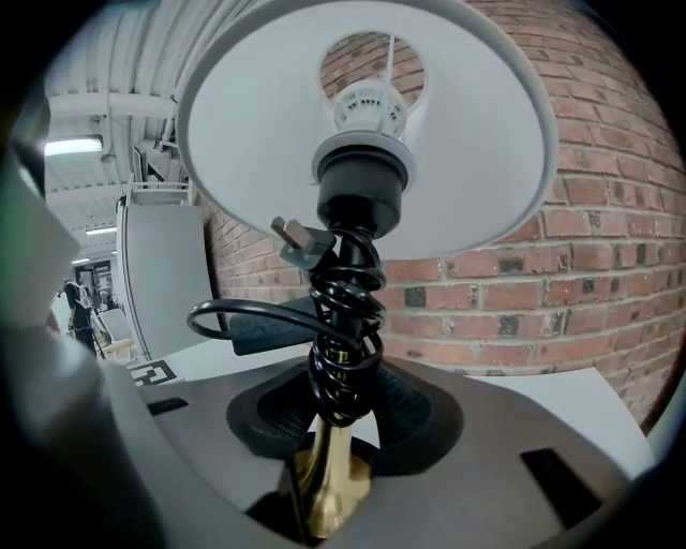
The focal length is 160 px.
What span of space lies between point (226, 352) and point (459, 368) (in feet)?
2.368

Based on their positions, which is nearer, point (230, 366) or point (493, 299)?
point (493, 299)

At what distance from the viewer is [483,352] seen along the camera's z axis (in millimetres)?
237

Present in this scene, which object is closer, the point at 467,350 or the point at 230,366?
the point at 467,350

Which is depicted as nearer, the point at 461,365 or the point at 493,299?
the point at 493,299

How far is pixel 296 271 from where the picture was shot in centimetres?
47.8

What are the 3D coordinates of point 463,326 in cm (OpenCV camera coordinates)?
(22.3, 9.7, 25.7)

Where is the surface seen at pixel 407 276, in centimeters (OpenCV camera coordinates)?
(12.4, 0.2, 30.5)

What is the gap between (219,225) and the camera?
0.824 m

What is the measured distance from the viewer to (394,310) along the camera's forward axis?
1.079 feet

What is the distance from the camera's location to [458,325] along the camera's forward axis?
262 mm

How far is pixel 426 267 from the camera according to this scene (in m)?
0.283

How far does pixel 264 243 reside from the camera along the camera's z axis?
556 mm

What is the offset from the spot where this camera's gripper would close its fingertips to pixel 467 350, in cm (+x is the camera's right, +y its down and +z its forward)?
(24.8, 9.4, 14.8)

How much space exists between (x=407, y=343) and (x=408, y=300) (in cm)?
9.8

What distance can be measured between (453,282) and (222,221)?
1097 millimetres

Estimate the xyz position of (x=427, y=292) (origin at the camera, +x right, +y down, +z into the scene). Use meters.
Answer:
(0.157, 0.033, 0.288)

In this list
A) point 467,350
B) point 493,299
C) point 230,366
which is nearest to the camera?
point 493,299

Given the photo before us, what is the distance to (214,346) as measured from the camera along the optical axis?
0.540m

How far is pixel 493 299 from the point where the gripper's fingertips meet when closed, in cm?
29.2

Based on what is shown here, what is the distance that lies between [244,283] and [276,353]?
398 mm

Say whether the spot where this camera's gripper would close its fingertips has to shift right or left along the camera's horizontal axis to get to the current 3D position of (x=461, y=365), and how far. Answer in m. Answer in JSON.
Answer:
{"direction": "right", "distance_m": 0.245}

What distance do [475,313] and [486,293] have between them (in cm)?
4.2

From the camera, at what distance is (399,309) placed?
0.324 m

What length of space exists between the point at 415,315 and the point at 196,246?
1233mm

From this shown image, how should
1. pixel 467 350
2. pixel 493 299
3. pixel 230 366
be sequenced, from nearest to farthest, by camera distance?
pixel 493 299, pixel 467 350, pixel 230 366
